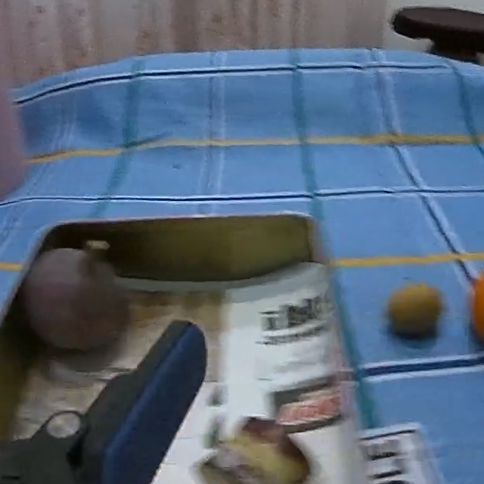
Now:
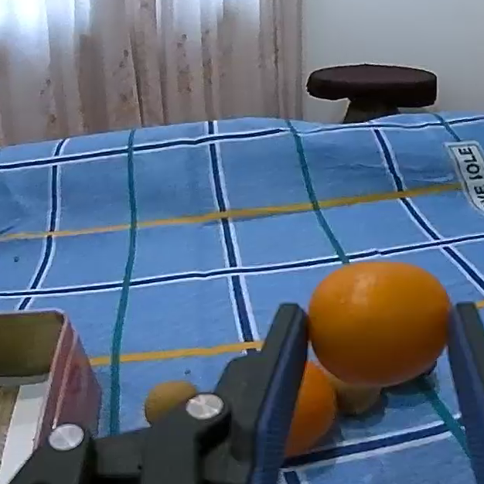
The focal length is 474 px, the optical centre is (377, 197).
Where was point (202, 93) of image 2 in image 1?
[290, 20]
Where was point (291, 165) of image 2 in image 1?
[453, 100]
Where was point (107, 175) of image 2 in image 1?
[271, 90]
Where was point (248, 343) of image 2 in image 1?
[455, 255]
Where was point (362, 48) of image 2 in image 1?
out of view
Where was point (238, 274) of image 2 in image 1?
[424, 193]
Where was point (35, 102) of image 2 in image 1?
[128, 17]
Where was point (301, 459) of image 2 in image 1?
out of view
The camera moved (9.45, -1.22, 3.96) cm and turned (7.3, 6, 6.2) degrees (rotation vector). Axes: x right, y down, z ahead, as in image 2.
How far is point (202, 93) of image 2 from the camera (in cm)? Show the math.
In image 1: (290, 20)
Lens distortion: too large to triangulate
Depth by eye: about 172.3 cm
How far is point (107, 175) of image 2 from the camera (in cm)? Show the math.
In image 1: (271, 90)
Lens distortion: too large to triangulate
Depth by eye: about 36.9 cm
